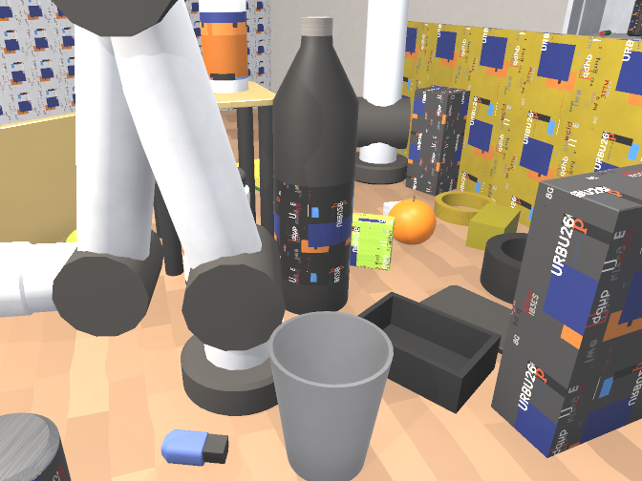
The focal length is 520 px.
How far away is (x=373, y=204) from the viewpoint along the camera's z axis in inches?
35.98

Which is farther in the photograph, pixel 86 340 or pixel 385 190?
pixel 385 190

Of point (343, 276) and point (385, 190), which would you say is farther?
point (385, 190)

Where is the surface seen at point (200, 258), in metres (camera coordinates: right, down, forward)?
(-0.095, 0.014, 0.404)

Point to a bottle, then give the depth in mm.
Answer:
(314, 173), 521 mm

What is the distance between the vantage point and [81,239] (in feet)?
1.404

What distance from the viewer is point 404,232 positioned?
0.739m

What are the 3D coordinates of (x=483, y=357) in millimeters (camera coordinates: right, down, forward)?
(145, 105, 480)

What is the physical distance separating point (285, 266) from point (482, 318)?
8.83 inches

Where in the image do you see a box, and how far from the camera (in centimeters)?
(437, 138), 92.1 centimeters

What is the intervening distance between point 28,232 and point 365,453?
21.68 inches

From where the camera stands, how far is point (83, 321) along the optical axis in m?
0.445

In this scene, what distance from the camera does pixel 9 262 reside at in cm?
42.6

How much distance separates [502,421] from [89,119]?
0.413 m

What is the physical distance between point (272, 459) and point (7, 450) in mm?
215

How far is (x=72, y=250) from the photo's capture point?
448 millimetres

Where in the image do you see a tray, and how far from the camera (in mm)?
(438, 345), 548 mm

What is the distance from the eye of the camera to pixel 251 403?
0.440 meters

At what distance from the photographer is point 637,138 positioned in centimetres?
93.3
